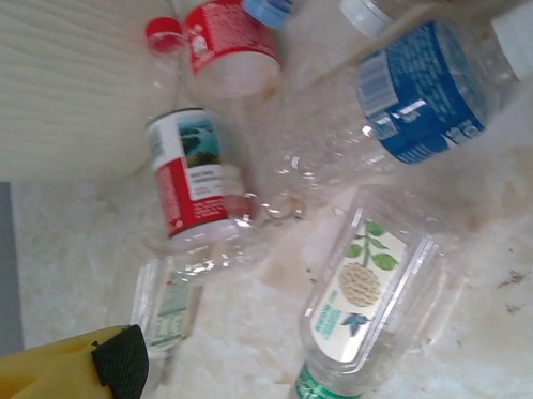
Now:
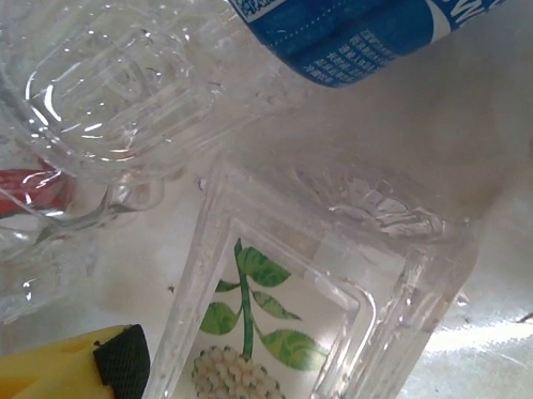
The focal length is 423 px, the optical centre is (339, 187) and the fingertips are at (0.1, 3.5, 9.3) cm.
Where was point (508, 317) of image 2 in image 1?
[492, 285]
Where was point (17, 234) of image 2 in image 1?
[243, 226]
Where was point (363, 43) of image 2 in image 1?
[420, 148]
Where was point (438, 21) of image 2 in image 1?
[449, 142]
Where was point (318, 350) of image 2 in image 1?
[394, 261]
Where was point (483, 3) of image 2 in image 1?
[466, 136]
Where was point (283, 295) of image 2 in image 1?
[382, 239]
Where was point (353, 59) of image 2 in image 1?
[417, 154]
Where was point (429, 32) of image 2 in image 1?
[446, 145]
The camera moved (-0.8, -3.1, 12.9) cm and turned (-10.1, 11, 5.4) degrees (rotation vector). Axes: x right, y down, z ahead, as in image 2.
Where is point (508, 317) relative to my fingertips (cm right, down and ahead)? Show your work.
Match in image 1: (492, 285)
Lens distortion: small
Corrected for the turn = (492, 285) rotated by (10.1, -11, -5.4) degrees = (407, 196)
Disparity in y = 196 - 317 = -121 px
Pixels from centre = 196 - 187 = 9 px
Depth = (focal length · move down - pixels from centre · move ahead) / disparity = (423 · (-3.1) - 9 · 12.9) / (-121) = (-1311.3 - 116.1) / (-121) = -1427.4 / (-121) = 11.8 cm
Right of the camera = (x - centre x) · depth / focal length = (508 - 339) · 11.8 / 423 = 4.7 cm
Down from the camera = (y - centre y) · depth / focal length = (317 - 187) · 11.8 / 423 = 3.6 cm
Offset = (right, down, depth) - fingertips = (4.7, 3.6, 11.8) - (0.1, 3.5, 9.3) = (4.6, 0.1, 2.5) cm
Is that point where the fingertips would close? no
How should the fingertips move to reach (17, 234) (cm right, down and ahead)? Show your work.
Match in image 1: (243, 226)
Lens distortion: small
Corrected for the turn = (243, 226) rotated by (10.1, -11, -5.4) degrees = (154, 165)
Disparity in x = 154 - 17 = 137 px
Pixels from centre = 154 - 339 = -185 px
Depth = (focal length · move right - pixels from centre · move ahead) / disparity = (423 · (-0.8) - (-185) · 12.9) / 137 = (-338.4 - (-2386.5)) / 137 = 2048.1 / 137 = 14.9 cm
Right of the camera ≈ -11.5 cm
Down from the camera ≈ 1.7 cm
Offset = (right, down, depth) - fingertips = (-11.5, 1.7, 14.9) - (0.1, 3.5, 9.3) = (-11.6, -1.8, 5.6) cm
Is that point where the fingertips would close? no
